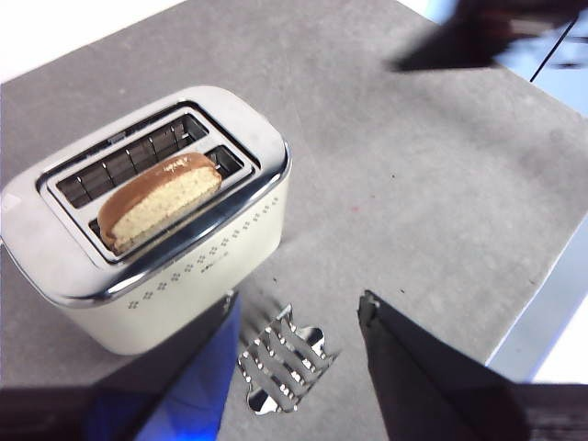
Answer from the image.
Q: how far away is the rack near column 282, row 363 from the camera in this shot
Report lengths in cm.
A: 48.1 cm
Q: Say whether the arm needs to shift left or right to align with the rack near column 282, row 363.
A: left
